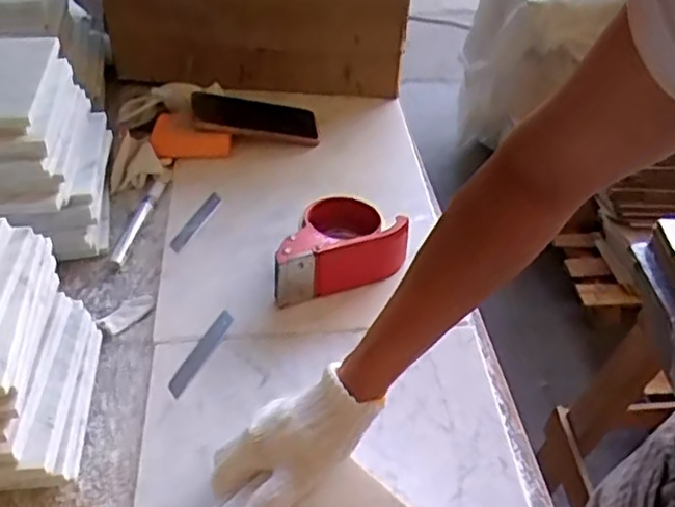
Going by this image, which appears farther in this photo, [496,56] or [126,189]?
[496,56]

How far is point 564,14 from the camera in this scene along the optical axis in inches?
70.92

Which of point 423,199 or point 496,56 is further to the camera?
point 496,56

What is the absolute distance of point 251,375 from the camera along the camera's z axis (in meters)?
0.616

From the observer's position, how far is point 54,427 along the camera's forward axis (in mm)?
512

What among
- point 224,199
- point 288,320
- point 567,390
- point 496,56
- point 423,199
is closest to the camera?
point 288,320

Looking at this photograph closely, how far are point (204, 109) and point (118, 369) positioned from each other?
0.348 m

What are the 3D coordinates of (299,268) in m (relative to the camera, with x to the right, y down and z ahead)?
(-0.035, 0.014, 0.644)

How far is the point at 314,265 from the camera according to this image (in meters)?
0.652

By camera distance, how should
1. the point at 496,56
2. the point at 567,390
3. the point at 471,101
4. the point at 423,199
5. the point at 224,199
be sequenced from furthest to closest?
the point at 471,101 → the point at 496,56 → the point at 567,390 → the point at 423,199 → the point at 224,199

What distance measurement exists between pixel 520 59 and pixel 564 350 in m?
0.757

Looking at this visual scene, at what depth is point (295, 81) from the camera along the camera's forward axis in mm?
951

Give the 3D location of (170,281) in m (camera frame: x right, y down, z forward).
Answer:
(-0.169, 0.028, 0.696)

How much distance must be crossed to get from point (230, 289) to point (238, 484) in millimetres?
250

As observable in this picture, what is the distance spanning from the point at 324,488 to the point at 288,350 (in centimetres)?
18.1

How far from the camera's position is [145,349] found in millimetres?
639

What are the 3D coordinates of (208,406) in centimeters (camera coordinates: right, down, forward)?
(-11.0, 13.1, 58.8)

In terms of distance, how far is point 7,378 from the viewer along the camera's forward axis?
456 mm

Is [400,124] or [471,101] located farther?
[471,101]

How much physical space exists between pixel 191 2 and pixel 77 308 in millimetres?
535

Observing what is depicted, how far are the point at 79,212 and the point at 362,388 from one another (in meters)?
0.349

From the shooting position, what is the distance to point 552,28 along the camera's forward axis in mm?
1801

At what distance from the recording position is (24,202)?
2.052 ft
